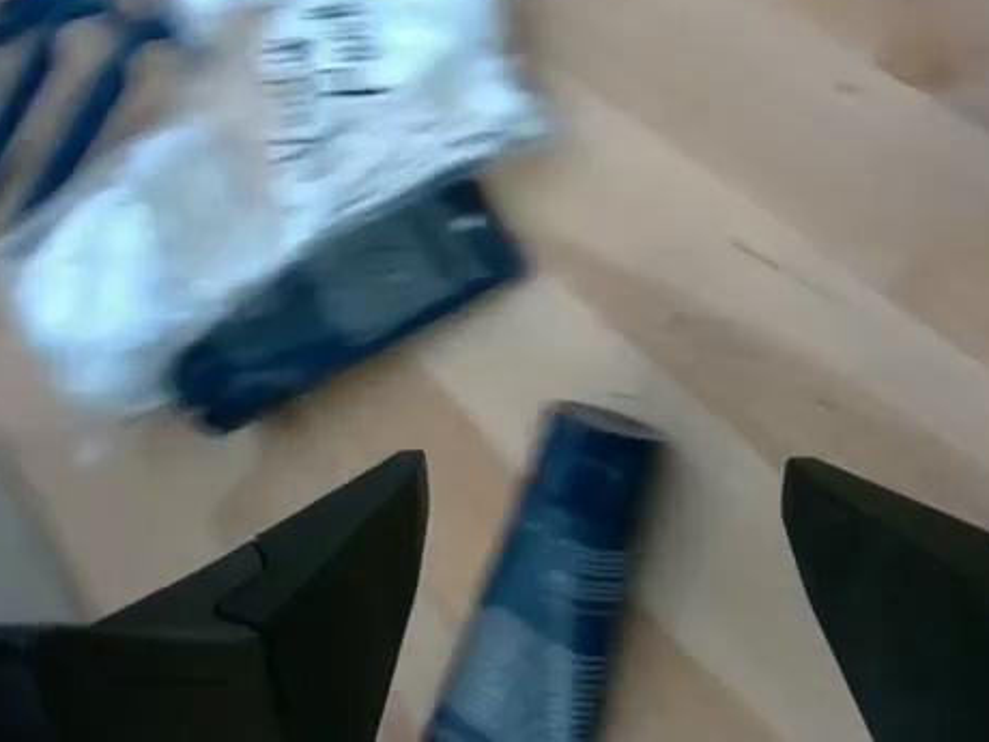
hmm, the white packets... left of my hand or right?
left
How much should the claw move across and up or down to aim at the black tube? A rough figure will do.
left 1 cm; down 3 cm
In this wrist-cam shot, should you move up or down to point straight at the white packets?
up
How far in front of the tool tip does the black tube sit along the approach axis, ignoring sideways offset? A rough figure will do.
roughly 3 cm
